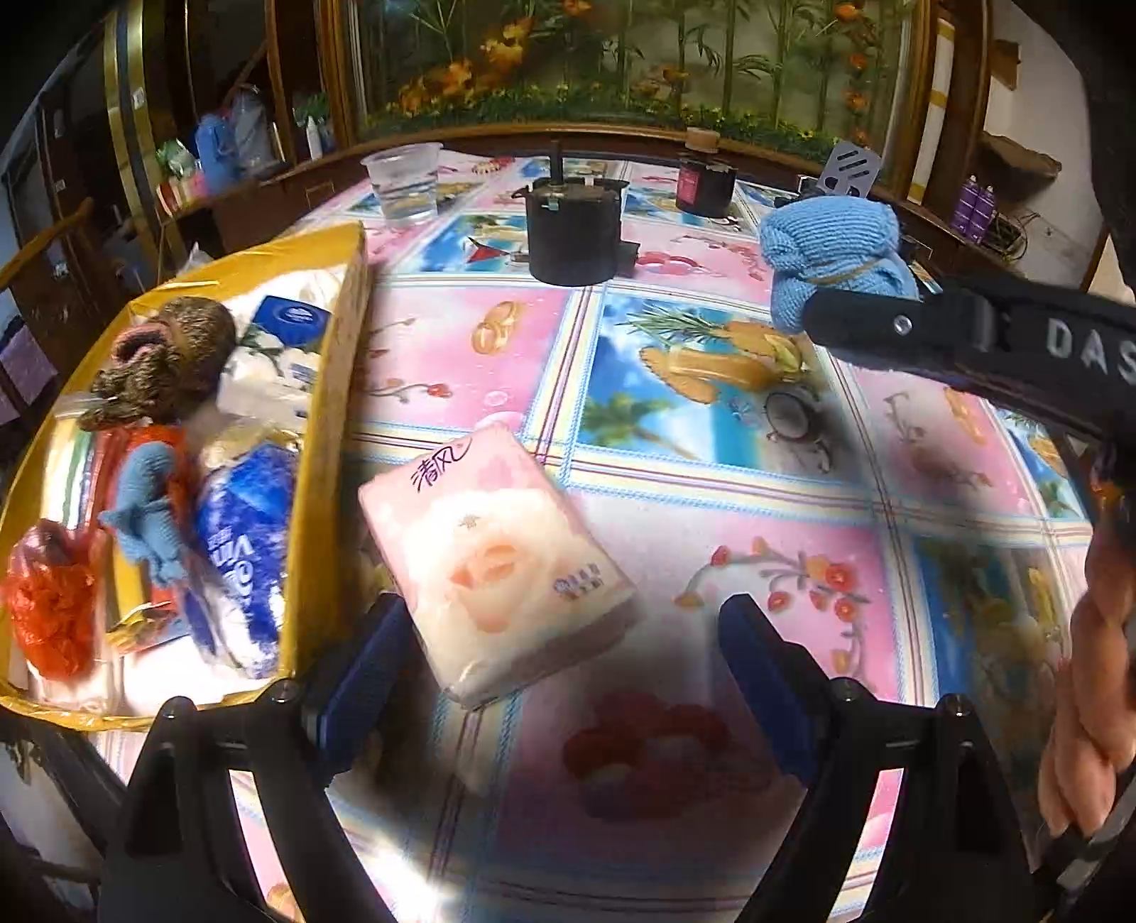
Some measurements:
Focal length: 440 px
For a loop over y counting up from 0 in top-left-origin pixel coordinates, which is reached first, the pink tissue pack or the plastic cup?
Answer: the plastic cup
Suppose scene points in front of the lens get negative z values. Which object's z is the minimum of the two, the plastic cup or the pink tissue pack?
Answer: the plastic cup
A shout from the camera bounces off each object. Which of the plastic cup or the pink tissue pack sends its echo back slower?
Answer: the plastic cup
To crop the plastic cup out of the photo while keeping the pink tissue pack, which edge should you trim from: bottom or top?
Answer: top
